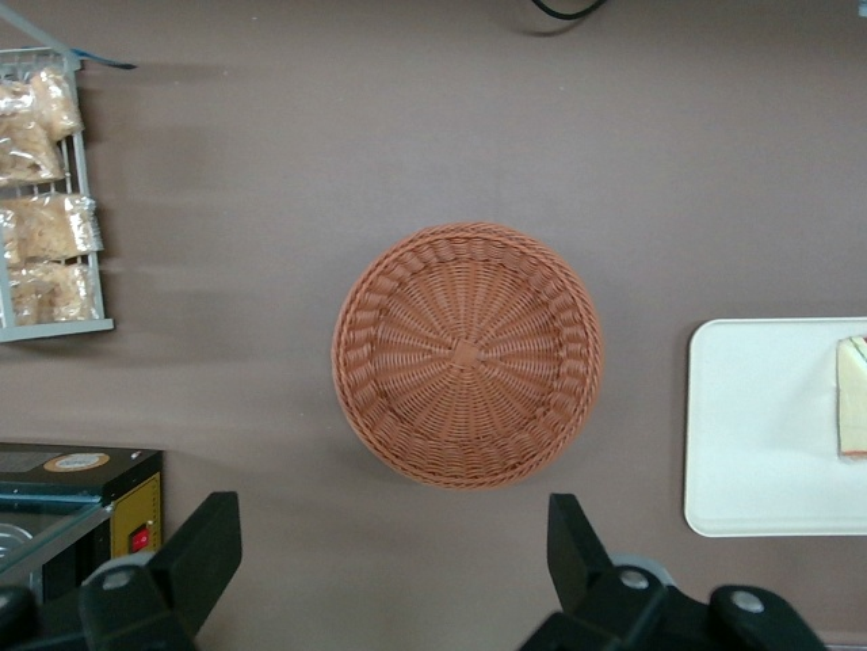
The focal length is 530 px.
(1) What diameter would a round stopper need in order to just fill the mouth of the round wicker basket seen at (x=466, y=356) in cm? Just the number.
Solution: 27
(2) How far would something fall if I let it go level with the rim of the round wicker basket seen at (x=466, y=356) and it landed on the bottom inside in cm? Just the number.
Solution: 4
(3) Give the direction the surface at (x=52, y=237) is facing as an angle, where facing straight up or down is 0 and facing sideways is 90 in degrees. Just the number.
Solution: 1
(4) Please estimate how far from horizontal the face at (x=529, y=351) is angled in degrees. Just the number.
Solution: 1
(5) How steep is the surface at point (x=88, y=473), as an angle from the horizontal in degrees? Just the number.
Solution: 88
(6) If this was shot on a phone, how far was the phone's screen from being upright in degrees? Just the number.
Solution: 86
